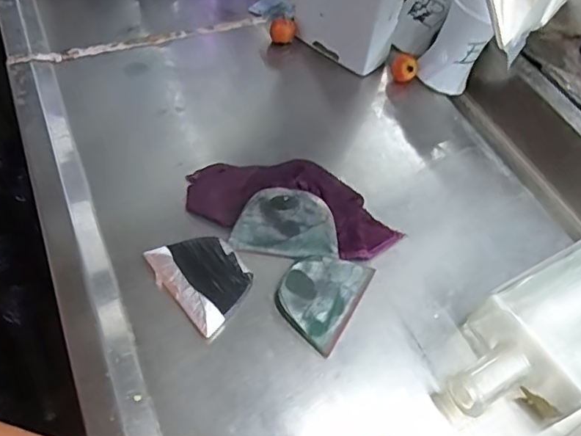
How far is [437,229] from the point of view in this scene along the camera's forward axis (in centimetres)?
47.2

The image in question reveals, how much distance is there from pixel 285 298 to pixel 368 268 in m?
0.076

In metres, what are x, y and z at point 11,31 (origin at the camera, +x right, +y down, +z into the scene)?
(-0.299, -0.199, 0.566)

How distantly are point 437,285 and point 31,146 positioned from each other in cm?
38.0

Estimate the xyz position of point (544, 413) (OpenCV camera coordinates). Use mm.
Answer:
(173, 133, 371)

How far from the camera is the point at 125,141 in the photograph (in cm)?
51.4

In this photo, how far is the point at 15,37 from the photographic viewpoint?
1.850 ft

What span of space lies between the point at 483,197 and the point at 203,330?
0.286m

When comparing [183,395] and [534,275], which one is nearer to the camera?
[183,395]

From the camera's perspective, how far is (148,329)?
0.388 metres

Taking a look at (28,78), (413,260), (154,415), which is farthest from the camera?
(28,78)

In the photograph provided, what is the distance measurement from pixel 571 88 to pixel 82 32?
0.569 metres

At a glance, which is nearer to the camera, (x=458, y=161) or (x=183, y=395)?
(x=183, y=395)

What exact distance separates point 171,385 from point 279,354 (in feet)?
0.259

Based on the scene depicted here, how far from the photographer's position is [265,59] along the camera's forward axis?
0.602 m

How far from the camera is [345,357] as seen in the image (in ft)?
1.262

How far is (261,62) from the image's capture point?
1.975 ft

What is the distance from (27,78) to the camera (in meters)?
0.529

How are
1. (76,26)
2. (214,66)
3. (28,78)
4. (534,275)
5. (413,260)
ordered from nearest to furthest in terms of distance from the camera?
1. (534,275)
2. (413,260)
3. (28,78)
4. (214,66)
5. (76,26)

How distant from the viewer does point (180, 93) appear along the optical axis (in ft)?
1.790

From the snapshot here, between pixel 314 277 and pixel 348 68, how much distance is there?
0.278m

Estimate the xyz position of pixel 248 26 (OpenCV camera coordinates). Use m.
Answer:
(-0.050, -0.222, 0.631)

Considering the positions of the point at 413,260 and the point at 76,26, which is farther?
the point at 76,26
